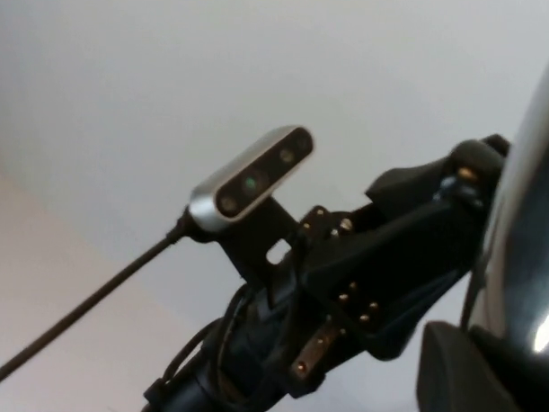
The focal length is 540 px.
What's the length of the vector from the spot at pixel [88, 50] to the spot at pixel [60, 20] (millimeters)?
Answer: 78 millimeters
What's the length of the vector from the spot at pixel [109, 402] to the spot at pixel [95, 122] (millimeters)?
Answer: 622 millimeters
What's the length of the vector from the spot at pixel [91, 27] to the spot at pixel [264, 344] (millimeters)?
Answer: 912 millimeters
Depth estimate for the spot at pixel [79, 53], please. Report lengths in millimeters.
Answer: 1086 millimeters
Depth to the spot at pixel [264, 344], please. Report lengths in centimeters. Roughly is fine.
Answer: 28 centimeters
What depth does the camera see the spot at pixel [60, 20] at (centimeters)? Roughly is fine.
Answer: 106 centimeters
